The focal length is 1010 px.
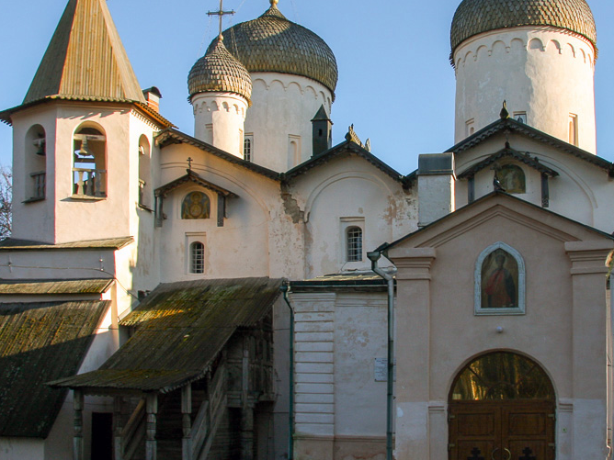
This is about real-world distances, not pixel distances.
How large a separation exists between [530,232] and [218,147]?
1311 centimetres

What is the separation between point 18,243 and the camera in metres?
22.5

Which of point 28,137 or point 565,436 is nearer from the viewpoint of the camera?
point 565,436

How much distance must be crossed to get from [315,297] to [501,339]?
594 centimetres

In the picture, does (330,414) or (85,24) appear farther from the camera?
(85,24)

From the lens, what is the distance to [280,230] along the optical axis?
2324 centimetres

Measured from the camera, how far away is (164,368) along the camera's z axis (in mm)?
19166

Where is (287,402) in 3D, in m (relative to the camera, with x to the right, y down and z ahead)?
(-0.41, 3.65, 21.52)

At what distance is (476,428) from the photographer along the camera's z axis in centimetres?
1372

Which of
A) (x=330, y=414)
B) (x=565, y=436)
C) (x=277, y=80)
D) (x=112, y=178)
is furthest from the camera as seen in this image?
(x=277, y=80)

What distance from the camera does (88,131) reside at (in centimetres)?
2276

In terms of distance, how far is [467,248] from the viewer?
14007 millimetres

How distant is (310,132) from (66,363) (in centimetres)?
1100

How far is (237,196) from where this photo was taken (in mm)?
23613

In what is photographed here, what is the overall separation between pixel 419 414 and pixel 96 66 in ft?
41.7

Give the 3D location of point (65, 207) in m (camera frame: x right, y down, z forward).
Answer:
(-5.25, -0.51, 22.29)

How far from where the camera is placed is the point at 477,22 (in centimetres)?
2474

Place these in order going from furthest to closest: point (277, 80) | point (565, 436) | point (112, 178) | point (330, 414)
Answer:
1. point (277, 80)
2. point (112, 178)
3. point (330, 414)
4. point (565, 436)

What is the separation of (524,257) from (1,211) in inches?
768

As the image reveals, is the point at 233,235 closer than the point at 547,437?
No

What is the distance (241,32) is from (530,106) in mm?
9215

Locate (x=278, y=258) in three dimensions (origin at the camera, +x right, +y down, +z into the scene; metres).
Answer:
(-0.63, 0.65, 23.07)

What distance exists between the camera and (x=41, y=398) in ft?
65.6
